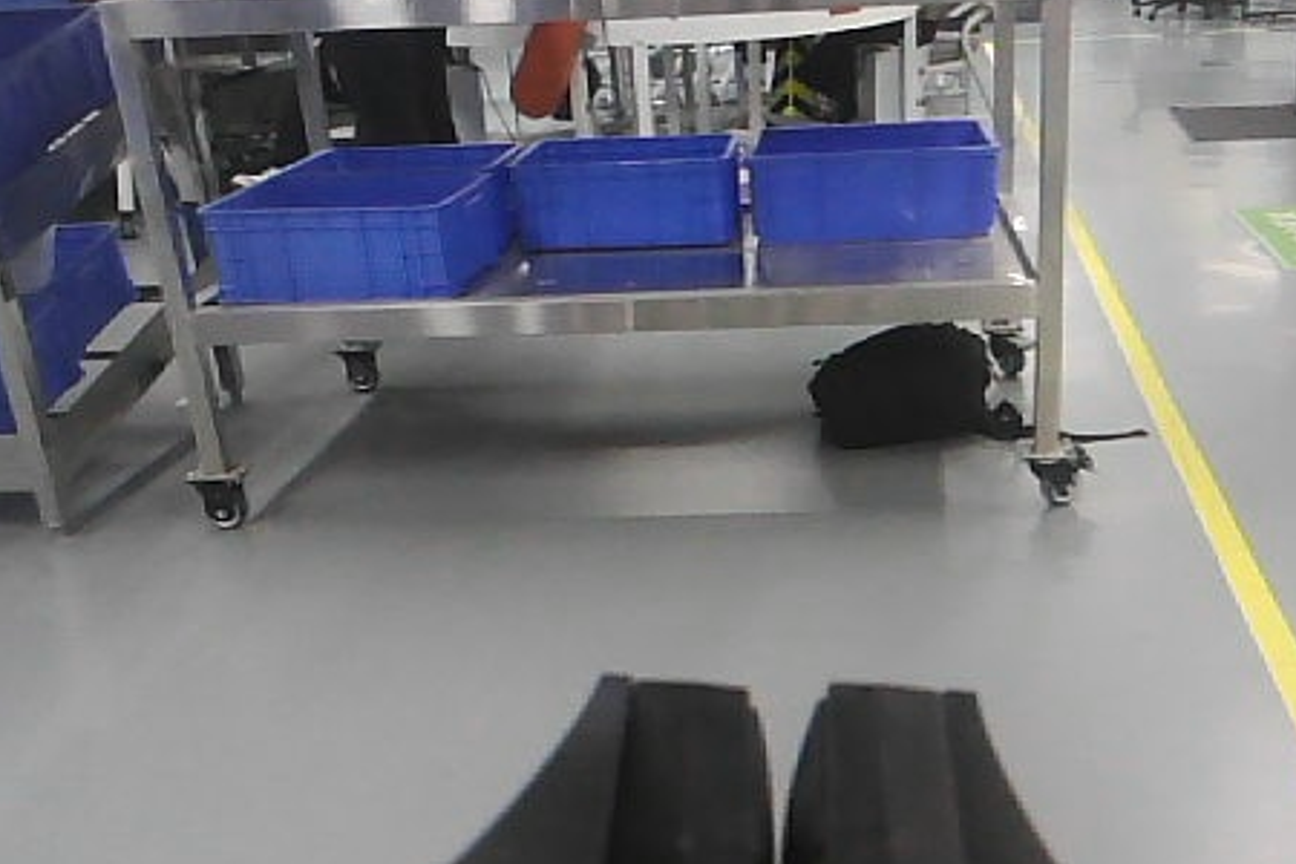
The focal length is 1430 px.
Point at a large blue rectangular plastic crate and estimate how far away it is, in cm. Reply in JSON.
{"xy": [361, 223], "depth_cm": 228.9}
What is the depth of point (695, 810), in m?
0.097
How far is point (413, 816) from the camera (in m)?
1.645
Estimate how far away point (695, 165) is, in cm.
254.3
